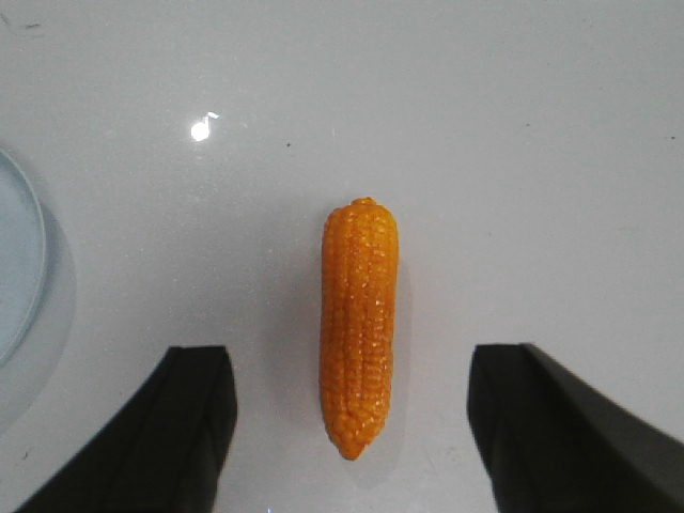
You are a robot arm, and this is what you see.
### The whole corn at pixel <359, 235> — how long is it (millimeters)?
About 138 millimeters

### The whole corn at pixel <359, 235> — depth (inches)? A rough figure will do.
About 11 inches

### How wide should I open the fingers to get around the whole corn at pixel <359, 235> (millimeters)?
About 38 millimeters

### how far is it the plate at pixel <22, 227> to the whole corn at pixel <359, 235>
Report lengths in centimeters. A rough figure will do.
About 21 centimeters

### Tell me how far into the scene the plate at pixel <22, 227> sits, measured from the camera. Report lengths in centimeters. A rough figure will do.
About 33 centimeters

